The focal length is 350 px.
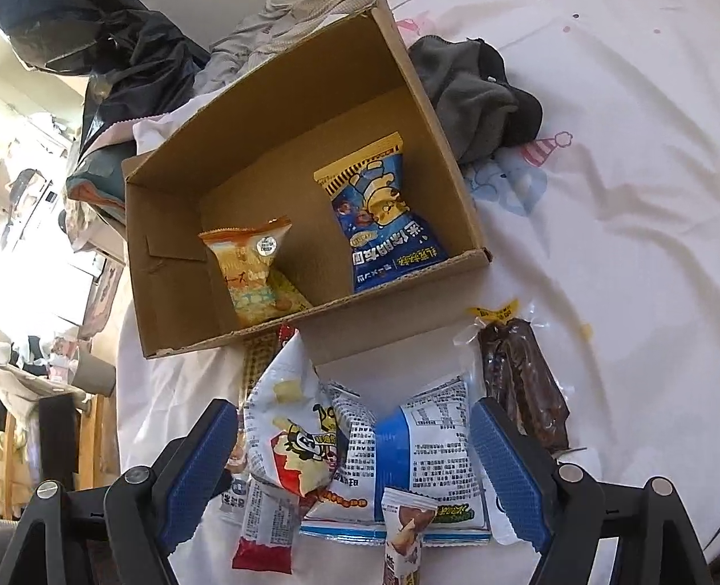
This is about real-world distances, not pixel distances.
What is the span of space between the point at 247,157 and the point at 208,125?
0.07m

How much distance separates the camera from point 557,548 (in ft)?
0.14

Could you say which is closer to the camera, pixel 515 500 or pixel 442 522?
pixel 515 500

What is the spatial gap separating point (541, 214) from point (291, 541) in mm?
304

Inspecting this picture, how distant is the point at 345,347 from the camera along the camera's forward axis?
271 mm

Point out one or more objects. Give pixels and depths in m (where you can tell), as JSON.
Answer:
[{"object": "white crinkly chip bag", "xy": [294, 421], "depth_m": 0.188}, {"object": "open brown cardboard box", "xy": [305, 238], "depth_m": 0.307}, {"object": "orange crinkled snack bag", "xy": [254, 273], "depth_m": 0.272}, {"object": "white bedsheet", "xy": [653, 216]}, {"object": "white-and-blue flat bag", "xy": [425, 455], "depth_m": 0.167}]

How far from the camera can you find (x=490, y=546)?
0.15 m

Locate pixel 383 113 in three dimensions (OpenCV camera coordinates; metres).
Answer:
(0.021, -0.157, 0.282)

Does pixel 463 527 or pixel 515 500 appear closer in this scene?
pixel 515 500

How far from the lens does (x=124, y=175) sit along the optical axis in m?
0.29

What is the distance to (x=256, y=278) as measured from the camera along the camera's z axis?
0.27 meters

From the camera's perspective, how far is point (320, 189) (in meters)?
0.30

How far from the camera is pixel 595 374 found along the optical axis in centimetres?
17.1

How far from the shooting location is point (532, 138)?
0.847 feet

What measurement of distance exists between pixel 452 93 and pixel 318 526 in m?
0.33

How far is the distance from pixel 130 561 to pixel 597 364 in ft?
0.75

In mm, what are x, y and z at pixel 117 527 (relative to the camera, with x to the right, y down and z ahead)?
(-49, 47, 46)

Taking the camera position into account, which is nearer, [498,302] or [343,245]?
[498,302]
